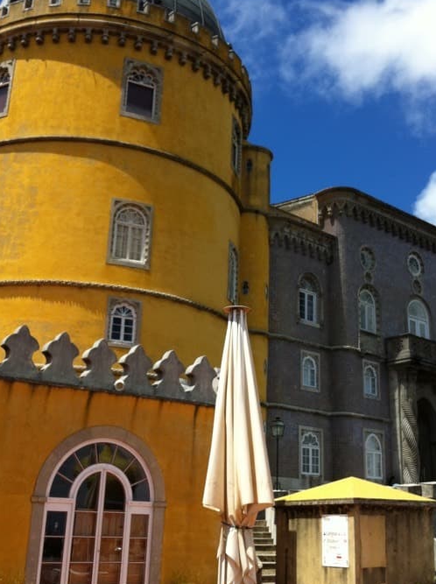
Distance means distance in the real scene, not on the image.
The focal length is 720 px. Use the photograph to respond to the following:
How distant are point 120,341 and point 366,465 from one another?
1460 cm

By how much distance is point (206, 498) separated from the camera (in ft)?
27.9

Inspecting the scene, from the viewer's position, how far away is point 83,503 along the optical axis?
41.8ft

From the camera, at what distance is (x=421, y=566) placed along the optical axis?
599 inches

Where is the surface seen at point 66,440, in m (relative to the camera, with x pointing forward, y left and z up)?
(12.72, 2.69, -2.63)

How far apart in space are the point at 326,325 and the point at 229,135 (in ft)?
34.0

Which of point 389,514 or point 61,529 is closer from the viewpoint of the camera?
point 61,529

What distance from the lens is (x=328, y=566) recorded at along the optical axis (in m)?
14.5

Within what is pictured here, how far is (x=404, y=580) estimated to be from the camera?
581 inches

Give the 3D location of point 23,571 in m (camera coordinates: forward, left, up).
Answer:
(11.93, 3.23, -4.63)

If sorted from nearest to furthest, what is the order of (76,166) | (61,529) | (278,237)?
(61,529) < (76,166) < (278,237)

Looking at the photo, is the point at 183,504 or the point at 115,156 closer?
the point at 183,504

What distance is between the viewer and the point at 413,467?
30.9 m

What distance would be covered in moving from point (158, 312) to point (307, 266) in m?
11.7

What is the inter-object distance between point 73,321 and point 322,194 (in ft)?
54.7

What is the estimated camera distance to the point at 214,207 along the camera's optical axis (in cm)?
2385

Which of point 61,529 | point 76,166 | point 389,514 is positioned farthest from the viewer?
point 76,166

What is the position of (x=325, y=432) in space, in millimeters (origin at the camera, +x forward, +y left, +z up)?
(30088, -4502, -5915)

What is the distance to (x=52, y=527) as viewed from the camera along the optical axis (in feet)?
40.7

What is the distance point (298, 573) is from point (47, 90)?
1577 cm

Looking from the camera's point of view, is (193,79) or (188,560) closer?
(188,560)

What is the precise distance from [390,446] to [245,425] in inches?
964

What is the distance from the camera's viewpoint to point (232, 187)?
2559 centimetres
